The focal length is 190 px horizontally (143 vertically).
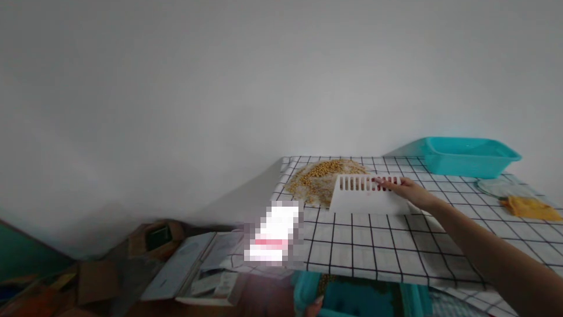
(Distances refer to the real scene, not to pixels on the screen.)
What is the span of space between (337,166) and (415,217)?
0.262 meters

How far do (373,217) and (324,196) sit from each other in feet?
0.425

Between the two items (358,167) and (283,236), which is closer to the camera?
(283,236)

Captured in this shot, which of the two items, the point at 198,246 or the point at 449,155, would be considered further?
the point at 198,246

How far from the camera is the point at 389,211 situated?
386 millimetres

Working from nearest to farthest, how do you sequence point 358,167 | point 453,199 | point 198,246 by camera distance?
point 453,199 < point 358,167 < point 198,246

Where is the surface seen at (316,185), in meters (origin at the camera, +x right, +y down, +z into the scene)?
(0.097, 0.097, 0.495)

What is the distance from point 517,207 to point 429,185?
168mm

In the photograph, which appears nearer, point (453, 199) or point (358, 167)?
point (453, 199)

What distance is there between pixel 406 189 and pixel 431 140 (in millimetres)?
294

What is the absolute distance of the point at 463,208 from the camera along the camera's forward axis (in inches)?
14.39

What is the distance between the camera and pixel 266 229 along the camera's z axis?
41.4 cm

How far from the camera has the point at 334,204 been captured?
1.400 ft

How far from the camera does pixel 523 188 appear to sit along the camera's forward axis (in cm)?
36.2

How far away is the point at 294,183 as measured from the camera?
1.754ft

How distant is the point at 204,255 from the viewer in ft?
3.502

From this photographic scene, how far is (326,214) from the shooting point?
1.395ft

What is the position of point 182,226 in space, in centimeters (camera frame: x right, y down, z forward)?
(-59.2, 55.0, 132.2)

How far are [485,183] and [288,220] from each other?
51.9cm

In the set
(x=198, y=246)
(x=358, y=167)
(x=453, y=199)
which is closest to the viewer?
(x=453, y=199)

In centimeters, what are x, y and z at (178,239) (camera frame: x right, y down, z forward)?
(-56.5, 60.3, 122.5)

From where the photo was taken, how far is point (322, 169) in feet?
1.840

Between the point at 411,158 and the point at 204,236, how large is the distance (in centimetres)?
120.0
